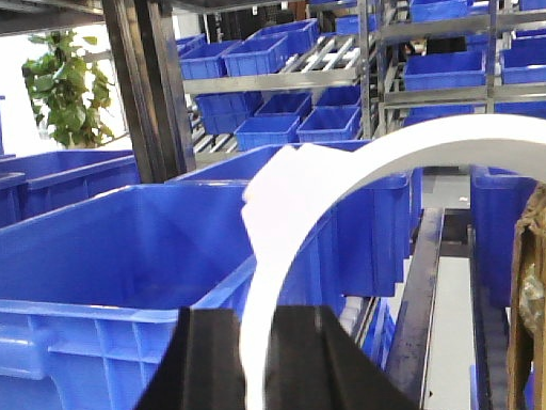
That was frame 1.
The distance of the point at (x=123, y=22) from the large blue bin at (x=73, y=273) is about 511 mm.
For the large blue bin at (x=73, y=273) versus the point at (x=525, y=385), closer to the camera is the point at (x=525, y=385).
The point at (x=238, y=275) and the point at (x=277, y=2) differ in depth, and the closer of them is the point at (x=238, y=275).
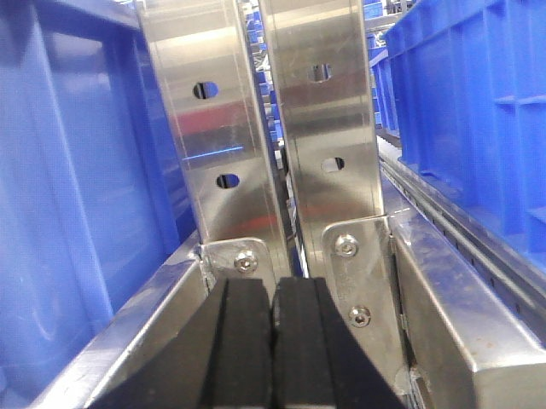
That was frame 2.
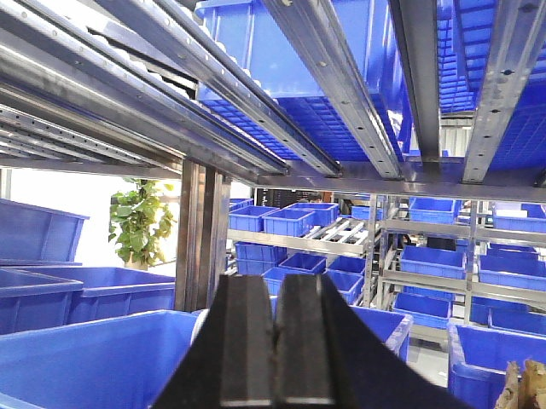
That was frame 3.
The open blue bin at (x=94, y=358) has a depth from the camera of 591 mm.
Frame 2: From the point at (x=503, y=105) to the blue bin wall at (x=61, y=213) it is 243 mm.
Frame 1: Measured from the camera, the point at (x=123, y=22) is 941 mm away.
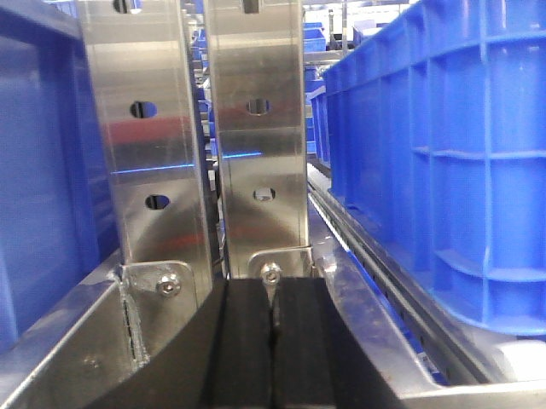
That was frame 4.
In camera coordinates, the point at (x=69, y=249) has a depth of 278 mm.
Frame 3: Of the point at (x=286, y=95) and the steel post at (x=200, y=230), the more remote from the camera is the steel post at (x=200, y=230).
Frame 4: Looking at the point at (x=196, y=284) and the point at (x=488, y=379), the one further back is the point at (x=196, y=284).
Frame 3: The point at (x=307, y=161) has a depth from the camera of 902 mm.
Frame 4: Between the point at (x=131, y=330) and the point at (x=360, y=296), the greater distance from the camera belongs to the point at (x=131, y=330).
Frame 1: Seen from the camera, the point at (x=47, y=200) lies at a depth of 887 mm.
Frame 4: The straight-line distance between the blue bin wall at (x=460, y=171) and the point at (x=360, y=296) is 80 mm.
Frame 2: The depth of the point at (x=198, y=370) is 71 mm.
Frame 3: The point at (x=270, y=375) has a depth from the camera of 80 mm.
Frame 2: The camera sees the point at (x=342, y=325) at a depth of 85 mm.
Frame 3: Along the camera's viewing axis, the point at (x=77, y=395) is 567 mm out.
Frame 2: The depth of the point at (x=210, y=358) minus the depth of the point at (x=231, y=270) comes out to -152 mm.
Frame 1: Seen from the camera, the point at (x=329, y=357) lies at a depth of 97 mm.
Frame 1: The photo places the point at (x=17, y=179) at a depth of 823 mm.
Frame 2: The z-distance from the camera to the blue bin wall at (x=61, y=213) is 211 mm.
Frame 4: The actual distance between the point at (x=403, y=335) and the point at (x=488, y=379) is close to 59 mm.
